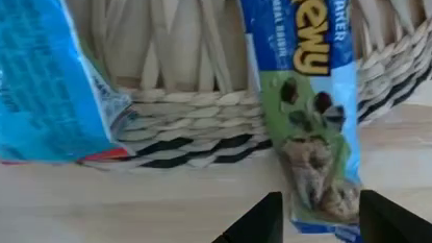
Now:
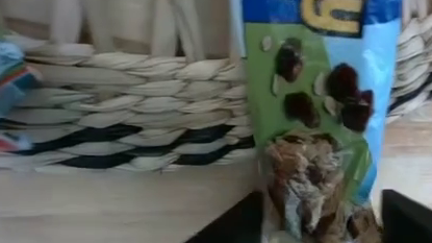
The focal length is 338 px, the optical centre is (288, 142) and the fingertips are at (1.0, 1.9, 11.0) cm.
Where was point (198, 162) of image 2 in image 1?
[229, 160]
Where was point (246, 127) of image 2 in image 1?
[262, 135]
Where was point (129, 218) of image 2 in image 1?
[184, 202]
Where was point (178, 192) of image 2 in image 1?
[217, 181]
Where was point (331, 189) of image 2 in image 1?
[326, 171]
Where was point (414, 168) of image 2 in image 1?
[392, 159]
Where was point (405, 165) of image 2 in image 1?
[384, 157]
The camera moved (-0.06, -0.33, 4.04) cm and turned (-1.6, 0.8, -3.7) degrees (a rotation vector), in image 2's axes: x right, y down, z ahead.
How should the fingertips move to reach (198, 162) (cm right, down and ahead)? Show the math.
In image 1: (229, 160)
Lens distortion: small
Without the rotation = (229, 160) rotated by (1.6, -0.8, 3.7) degrees = (223, 147)
Disparity in x = 223 - 198 = 25 px
Pixels from centre = 223 - 288 = -65 px
Depth = (focal length * move right - pixels from centre * move ahead) / disparity = (338 * (-0.06) - (-65) * 4.04) / 25 = (-20.28 - (-262.6)) / 25 = 242.32 / 25 = 9.7 cm
Right of the camera = (x - centre x) * depth / focal length = (198 - 288) * 9.7 / 338 = -2.6 cm
Down from the camera = (y - centre y) * depth / focal length = (162 - 142) * 9.7 / 338 = 0.6 cm
Offset = (right, down, depth) - fingertips = (-2.6, 0.6, 9.7) - (1.0, 1.9, 11.0) = (-3.6, -1.3, -1.3) cm
Is that point where the fingertips would close? maybe
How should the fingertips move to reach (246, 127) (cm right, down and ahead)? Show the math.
In image 1: (262, 135)
Lens distortion: small
Without the rotation = (262, 135) rotated by (1.6, -0.8, 3.7) degrees = (258, 124)
Disparity in x = 258 - 246 = 12 px
Pixels from centre = 258 - 288 = -30 px
Depth = (focal length * move right - pixels from centre * move ahead) / disparity = (338 * (-0.06) - (-30) * 4.04) / 12 = (-20.28 - (-121.2)) / 12 = 100.92 / 12 = 8.4 cm
Right of the camera = (x - centre x) * depth / focal length = (246 - 288) * 8.4 / 338 = -1.0 cm
Down from the camera = (y - centre y) * depth / focal length = (127 - 142) * 8.4 / 338 = -0.4 cm
Offset = (right, down, depth) - fingertips = (-1.0, -0.4, 8.4) - (1.0, 1.9, 11.0) = (-2.0, -2.3, -2.6) cm
Is that point where the fingertips would close? no
